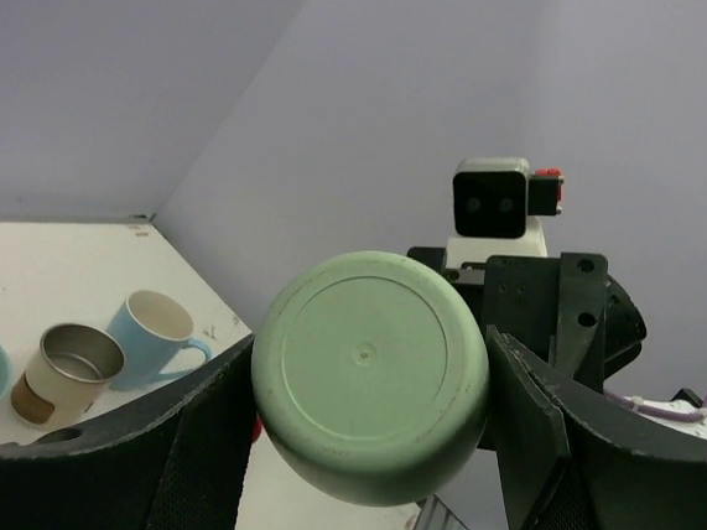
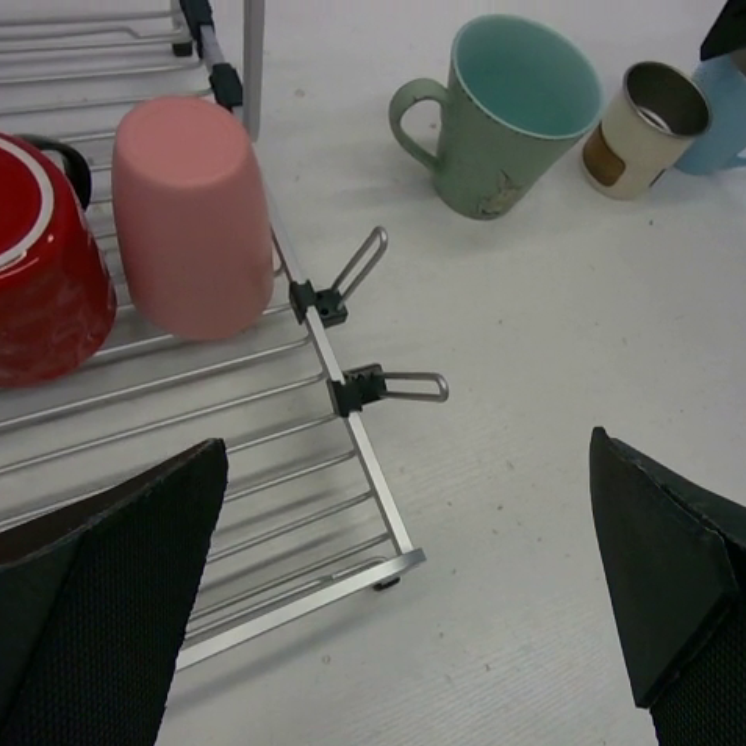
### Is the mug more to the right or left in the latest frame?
right

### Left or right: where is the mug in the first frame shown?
left

